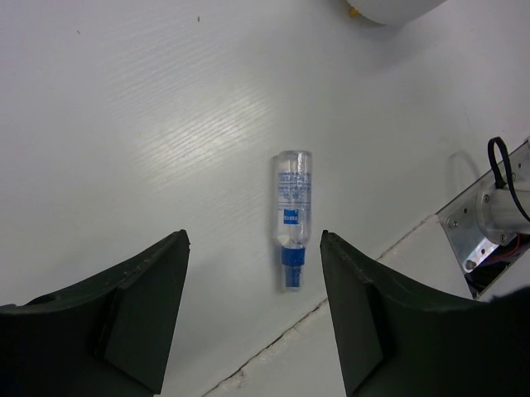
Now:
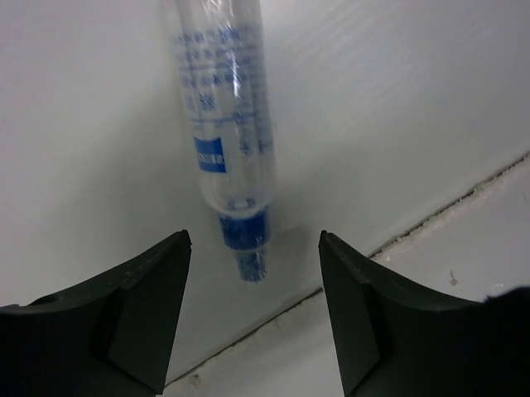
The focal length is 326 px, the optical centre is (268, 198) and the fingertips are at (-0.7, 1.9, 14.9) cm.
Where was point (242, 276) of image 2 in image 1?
[287, 284]
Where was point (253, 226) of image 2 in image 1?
[298, 253]
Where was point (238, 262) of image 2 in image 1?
[286, 274]
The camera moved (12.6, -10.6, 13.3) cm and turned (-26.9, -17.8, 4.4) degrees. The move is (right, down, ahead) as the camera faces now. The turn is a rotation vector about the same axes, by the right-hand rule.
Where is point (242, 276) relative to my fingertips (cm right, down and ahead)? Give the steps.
Match in image 1: (287, 284)
Lens distortion: small
Corrected for the turn = (287, 284) rotated by (26.9, 17.8, -4.4) degrees = (396, 121)
Shift in y = 121 - 276 = -155 px
Pixels from centre = 121 - 198 = -77 px
Depth = (focal length * move down - pixels from centre * move ahead) / shift = (326 * (-10.6) - (-77) * 13.3) / (-155) = (-3455.6 - (-1024.1)) / (-155) = -2431.5 / (-155) = 15.7 cm
Right of the camera = (x - centre x) * depth / focal length = (242 - 268) * 15.7 / 326 = -1.3 cm
Down from the camera = (y - centre y) * depth / focal length = (276 - 198) * 15.7 / 326 = 3.8 cm
Offset = (right, down, depth) - fingertips = (-1.3, 3.8, 15.7) - (-0.7, 1.9, 14.9) = (-0.6, 1.9, 0.8) cm
Would the fingertips close on that exact spot? no
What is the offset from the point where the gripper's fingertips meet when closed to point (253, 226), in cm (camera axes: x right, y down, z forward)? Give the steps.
Match in image 1: (298, 253)
Lens distortion: small
Corrected for the turn = (298, 253) rotated by (26.9, 17.8, -4.4) degrees = (410, 86)
Shift in x = 410 - 253 = 157 px
Pixels from centre = 410 - 268 = 142 px
Depth = (focal length * move right - pixels from centre * move ahead) / shift = (326 * 12.6 - 142 * 13.3) / 157 = (4107.6 - 1888.6) / 157 = 2219 / 157 = 14.1 cm
Right of the camera = (x - centre x) * depth / focal length = (253 - 268) * 14.1 / 326 = -0.6 cm
Down from the camera = (y - centre y) * depth / focal length = (226 - 198) * 14.1 / 326 = 1.2 cm
Offset = (right, down, depth) - fingertips = (-0.6, 1.2, 14.1) - (-0.7, 1.9, 14.9) = (0.1, -0.7, -0.8) cm
Would the fingertips close on that exact spot? maybe
